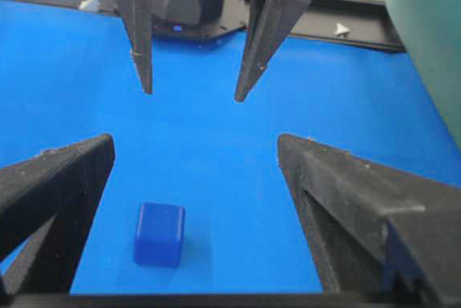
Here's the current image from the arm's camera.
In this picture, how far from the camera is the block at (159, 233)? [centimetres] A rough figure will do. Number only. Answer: 43
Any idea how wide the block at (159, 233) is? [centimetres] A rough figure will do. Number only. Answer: 4
